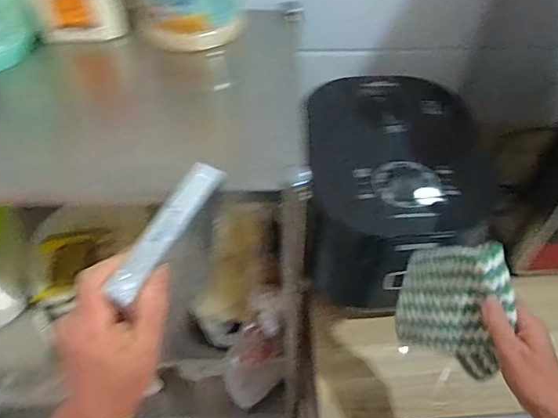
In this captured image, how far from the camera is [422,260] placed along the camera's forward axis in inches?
19.95

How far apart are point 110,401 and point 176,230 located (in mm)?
119

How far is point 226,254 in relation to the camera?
0.968m

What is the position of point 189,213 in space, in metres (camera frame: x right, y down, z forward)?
(-0.065, 0.003, 0.358)

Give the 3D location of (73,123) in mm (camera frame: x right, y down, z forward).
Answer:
(-320, -134, 782)

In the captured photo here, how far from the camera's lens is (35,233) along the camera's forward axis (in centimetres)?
99.2

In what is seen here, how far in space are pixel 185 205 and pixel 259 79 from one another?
19.12 inches

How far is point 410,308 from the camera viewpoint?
0.497 metres

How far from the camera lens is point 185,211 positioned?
0.356m

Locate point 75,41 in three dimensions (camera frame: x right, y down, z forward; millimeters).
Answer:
(-300, -248, 742)

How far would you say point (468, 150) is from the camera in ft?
2.660

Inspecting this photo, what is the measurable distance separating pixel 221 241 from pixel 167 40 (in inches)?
15.51

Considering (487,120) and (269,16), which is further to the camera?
(487,120)

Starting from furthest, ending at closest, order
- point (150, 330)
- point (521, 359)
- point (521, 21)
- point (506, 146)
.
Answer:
point (506, 146)
point (521, 21)
point (521, 359)
point (150, 330)

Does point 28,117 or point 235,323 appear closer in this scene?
point 28,117

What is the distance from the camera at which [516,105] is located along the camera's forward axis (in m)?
0.848

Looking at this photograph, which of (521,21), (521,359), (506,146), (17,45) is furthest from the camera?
(506,146)

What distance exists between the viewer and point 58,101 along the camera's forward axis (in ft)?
2.511

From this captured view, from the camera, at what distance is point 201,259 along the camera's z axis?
95.6 cm

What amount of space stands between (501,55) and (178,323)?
77.0 centimetres

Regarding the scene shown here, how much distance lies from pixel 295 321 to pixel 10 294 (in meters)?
0.557

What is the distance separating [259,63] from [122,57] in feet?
0.686

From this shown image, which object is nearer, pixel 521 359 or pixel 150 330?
pixel 150 330
